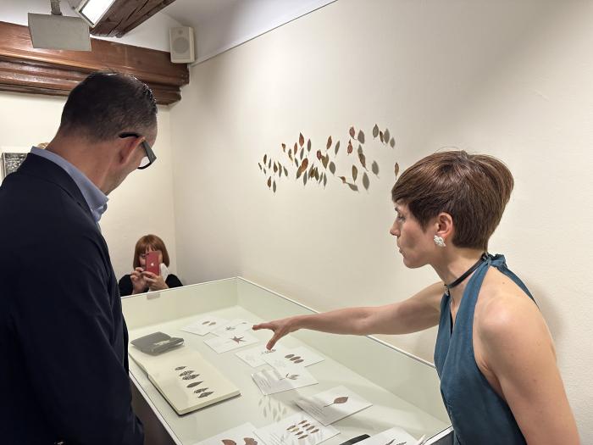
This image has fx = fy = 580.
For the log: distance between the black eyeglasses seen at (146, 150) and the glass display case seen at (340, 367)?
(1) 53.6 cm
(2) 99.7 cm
(2)

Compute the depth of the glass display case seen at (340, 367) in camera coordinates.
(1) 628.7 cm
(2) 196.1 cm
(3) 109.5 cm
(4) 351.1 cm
(2)

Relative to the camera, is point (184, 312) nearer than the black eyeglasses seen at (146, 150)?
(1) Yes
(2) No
(2)

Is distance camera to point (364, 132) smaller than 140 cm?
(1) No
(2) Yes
(1)

